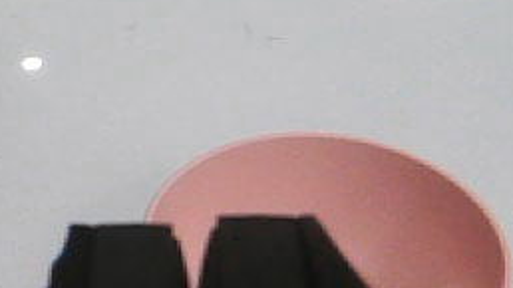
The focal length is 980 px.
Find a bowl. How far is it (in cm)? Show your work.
Pixel: (412, 233)
Opposite edges: (171, 179), (508, 286)
Size in pixels = sqrt((508 - 171)**2 + (286 - 179)**2) = 354 px
Physical size ~ 13.3 cm
Distance from the camera = focal length * physical size / size in pixels = 980 * 13.3 / 354 = 36.8 cm
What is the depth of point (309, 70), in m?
0.586
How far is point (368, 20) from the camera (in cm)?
64.0
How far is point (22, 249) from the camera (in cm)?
45.0
